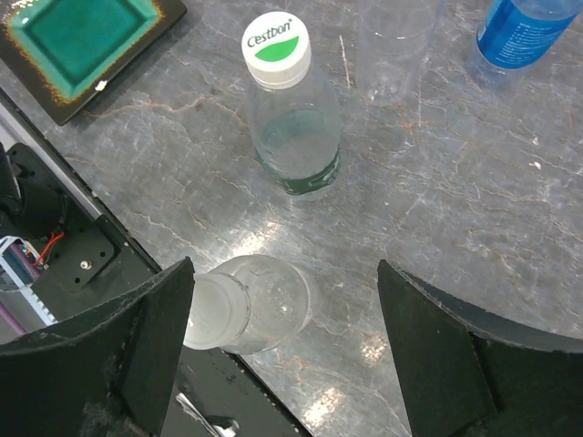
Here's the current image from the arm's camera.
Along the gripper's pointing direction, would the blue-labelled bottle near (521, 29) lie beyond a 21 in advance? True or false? False.
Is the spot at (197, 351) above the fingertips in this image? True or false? False.
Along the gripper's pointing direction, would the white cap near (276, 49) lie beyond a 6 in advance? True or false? False.
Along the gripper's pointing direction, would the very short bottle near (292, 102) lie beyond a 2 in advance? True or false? True.
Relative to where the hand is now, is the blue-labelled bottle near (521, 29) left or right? Going by the photo, right.
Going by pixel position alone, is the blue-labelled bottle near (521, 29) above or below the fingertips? In the shot, the blue-labelled bottle near (521, 29) is above the fingertips.
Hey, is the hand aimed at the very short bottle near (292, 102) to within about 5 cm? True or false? True.
